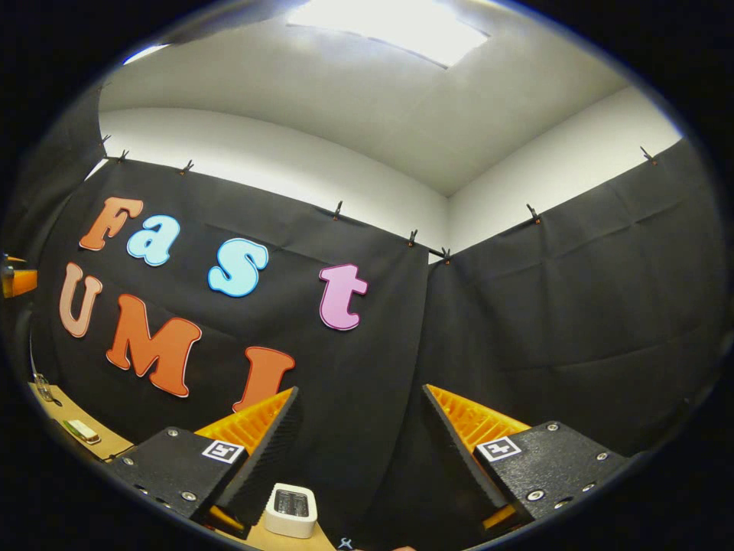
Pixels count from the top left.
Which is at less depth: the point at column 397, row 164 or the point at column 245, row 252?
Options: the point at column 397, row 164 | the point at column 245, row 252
the point at column 245, row 252
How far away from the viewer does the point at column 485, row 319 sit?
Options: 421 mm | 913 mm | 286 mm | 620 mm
620 mm
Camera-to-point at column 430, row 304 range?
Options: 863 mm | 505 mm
863 mm
